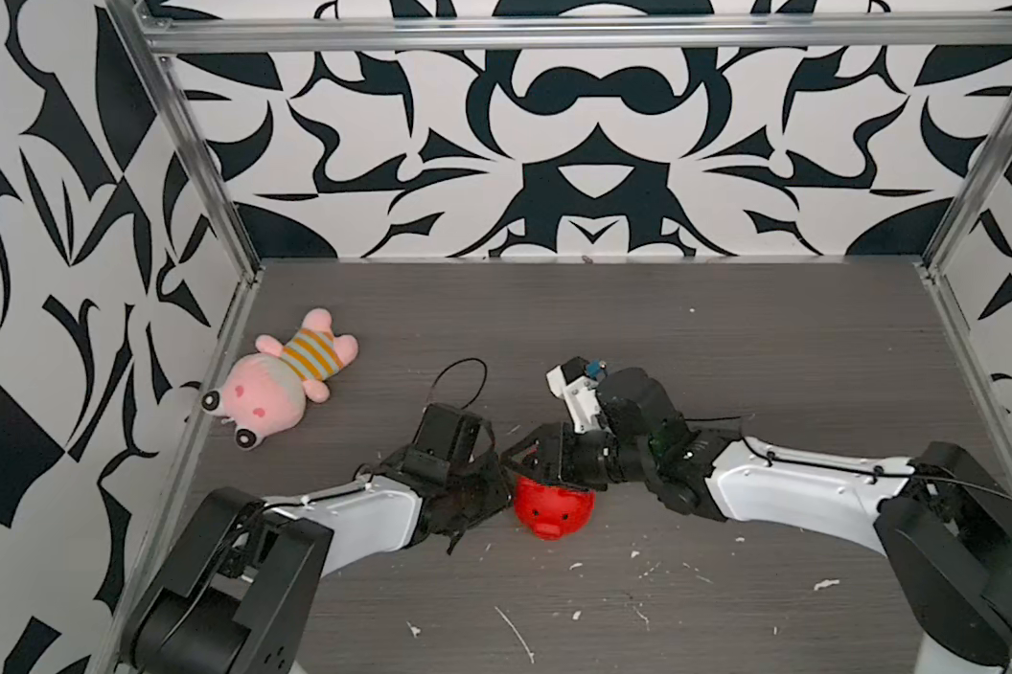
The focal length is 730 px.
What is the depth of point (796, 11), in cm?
92.9
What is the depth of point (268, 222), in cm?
120.1
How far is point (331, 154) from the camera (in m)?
1.110
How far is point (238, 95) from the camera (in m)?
1.028
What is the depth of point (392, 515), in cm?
63.5
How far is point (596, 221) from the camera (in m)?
1.217
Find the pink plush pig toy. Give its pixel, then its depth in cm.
(269, 389), 97.7 cm
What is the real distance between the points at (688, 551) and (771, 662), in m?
0.153
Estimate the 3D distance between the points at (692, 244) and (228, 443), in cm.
78.9
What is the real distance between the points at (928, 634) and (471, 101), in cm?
85.9
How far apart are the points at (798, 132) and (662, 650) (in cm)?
75.5
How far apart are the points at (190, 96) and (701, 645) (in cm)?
99.6
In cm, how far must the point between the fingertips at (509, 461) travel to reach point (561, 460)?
11.0
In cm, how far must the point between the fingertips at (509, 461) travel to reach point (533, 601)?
17.8
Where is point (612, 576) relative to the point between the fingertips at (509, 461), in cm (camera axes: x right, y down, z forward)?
12.4, 14.8, 4.2
